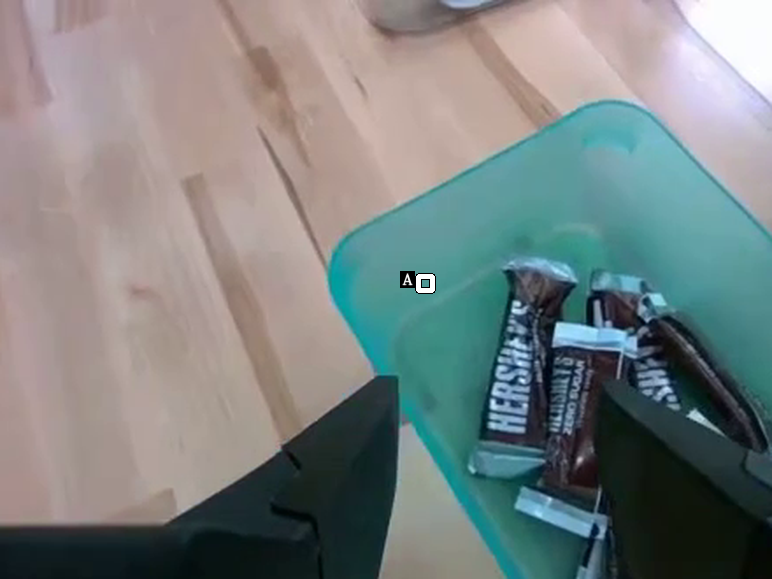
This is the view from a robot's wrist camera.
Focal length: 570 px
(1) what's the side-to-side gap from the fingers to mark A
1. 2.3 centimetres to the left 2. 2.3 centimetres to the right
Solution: 1.
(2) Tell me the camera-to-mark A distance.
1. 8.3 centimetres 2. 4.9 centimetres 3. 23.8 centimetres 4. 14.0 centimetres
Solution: 3.
